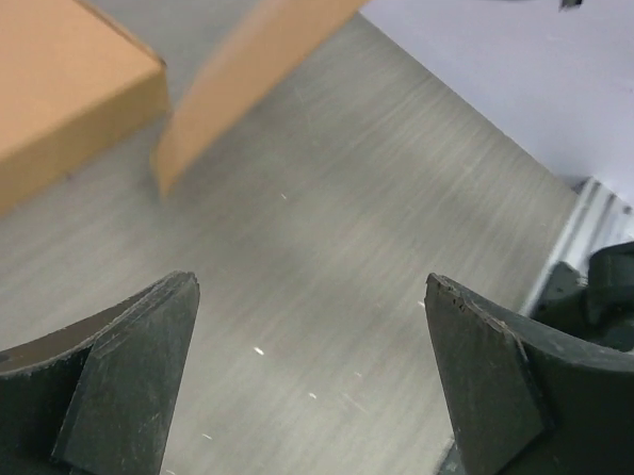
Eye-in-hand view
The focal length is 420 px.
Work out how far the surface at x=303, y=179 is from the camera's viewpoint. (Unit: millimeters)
487 millimeters.
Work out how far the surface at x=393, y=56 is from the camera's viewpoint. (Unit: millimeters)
658 millimeters.
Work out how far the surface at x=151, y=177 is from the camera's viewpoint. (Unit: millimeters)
428 millimeters.
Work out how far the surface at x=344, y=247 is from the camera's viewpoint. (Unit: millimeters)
460 millimeters.
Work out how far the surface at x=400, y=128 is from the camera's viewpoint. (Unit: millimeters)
582 millimeters.
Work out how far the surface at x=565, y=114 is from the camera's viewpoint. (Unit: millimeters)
635 millimeters.
